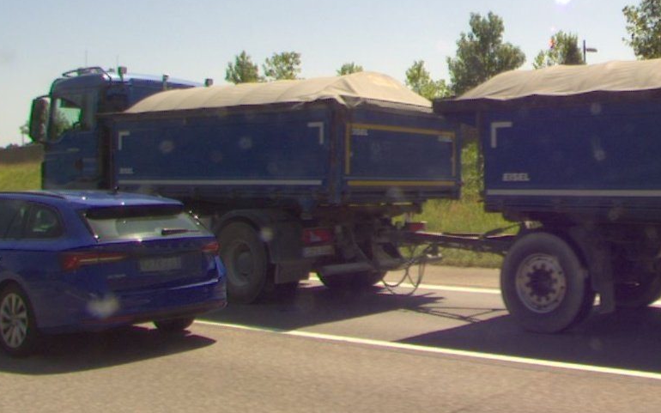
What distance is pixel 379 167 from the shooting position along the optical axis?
10.8 meters

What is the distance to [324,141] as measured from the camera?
10.5 metres

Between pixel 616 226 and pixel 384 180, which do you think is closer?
pixel 616 226

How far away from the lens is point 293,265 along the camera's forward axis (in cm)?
1133

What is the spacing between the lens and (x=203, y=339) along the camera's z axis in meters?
8.84

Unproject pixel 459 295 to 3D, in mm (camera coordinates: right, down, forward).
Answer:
(1800, 1212, 11754)

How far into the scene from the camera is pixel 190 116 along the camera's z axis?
12.2m

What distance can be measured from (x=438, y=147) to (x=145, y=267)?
5.00 metres

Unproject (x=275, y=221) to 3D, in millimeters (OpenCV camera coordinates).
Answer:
(-655, 178, 11440)

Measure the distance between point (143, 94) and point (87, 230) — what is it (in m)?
6.71

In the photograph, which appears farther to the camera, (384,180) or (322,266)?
(322,266)

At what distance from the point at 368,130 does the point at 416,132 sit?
3.15 ft

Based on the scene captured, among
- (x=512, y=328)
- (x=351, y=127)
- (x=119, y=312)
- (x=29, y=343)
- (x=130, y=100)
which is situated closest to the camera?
(x=119, y=312)

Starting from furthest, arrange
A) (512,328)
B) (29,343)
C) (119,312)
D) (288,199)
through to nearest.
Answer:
(288,199) > (512,328) > (29,343) > (119,312)

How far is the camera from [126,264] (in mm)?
7887

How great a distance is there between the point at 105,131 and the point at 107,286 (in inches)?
261

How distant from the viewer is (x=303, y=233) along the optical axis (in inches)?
456

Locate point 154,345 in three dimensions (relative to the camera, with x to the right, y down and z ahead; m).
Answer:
(-1.59, 1.26, 8.60)

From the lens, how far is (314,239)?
35.7 feet

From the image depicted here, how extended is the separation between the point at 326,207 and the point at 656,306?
4579 millimetres

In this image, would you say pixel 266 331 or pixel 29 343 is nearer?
pixel 29 343

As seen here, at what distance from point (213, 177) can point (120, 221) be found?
384 centimetres

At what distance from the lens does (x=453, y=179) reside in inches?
468
